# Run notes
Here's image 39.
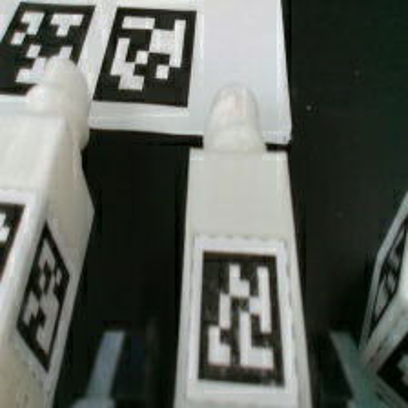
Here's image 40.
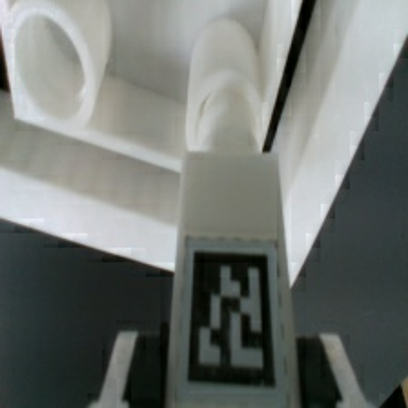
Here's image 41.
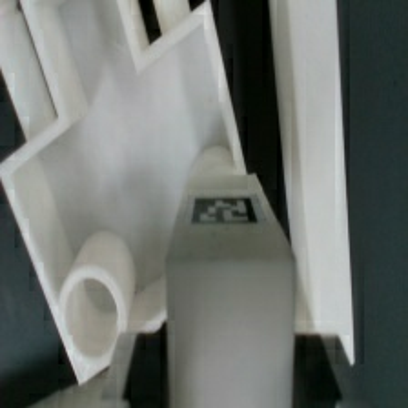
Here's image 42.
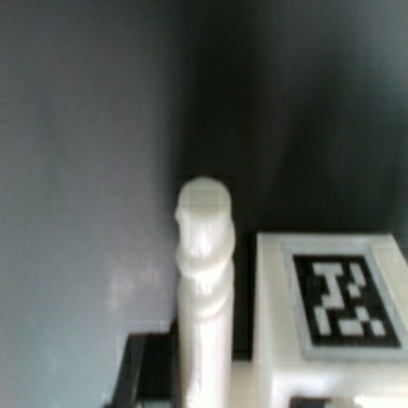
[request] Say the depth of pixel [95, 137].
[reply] 8.4cm
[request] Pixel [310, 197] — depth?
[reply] 8.8cm
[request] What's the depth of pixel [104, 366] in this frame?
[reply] 11.0cm
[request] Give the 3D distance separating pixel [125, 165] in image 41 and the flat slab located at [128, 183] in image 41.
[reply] 0.6cm
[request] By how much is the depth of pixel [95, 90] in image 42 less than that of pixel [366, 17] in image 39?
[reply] 8.7cm
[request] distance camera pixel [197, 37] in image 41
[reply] 14.5cm
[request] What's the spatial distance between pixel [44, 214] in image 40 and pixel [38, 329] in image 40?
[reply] 12.3cm
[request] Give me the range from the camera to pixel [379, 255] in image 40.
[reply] 19.0cm
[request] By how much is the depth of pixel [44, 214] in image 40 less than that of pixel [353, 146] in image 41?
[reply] 2.5cm
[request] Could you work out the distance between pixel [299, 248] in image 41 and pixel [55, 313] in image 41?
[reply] 12.1cm
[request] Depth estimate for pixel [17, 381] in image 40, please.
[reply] 26.9cm
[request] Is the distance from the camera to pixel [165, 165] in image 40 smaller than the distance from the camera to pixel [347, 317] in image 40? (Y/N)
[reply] Y
